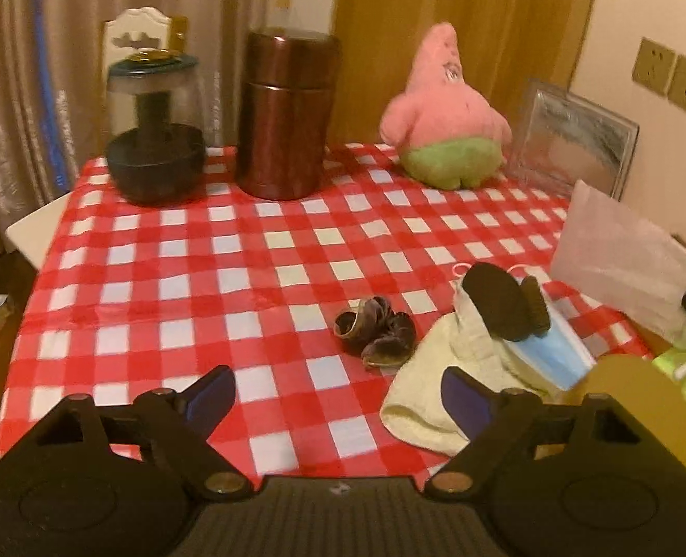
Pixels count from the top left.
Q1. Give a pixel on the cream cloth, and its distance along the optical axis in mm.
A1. column 427, row 401, 257 mm

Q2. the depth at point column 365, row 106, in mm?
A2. Roughly 551 mm.

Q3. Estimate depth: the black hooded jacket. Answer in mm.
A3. This image doesn't seem to have a black hooded jacket in it.

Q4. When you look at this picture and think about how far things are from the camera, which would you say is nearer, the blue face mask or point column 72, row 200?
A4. The blue face mask, by the look of it.

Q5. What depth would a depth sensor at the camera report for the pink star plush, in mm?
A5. The depth is 449 mm.

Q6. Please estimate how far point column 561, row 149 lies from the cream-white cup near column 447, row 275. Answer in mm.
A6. This photo doesn't show any cream-white cup.

